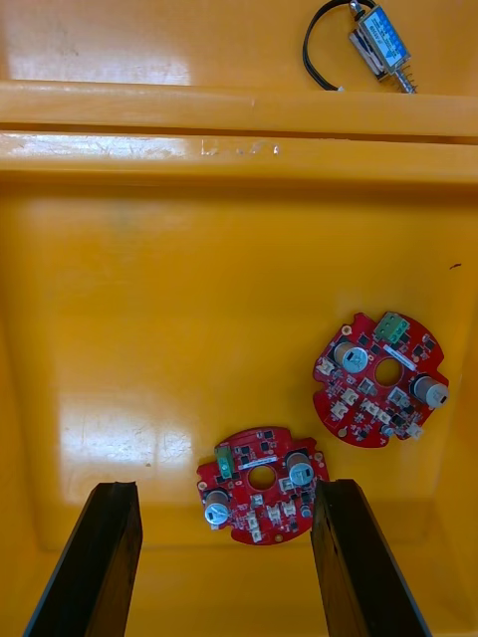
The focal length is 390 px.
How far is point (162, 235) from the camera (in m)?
0.229
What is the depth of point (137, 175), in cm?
16.6
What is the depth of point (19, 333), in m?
0.243
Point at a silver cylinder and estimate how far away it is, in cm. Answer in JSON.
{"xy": [353, 359], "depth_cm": 23.0}
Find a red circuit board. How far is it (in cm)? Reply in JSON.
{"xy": [248, 450], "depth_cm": 26.9}
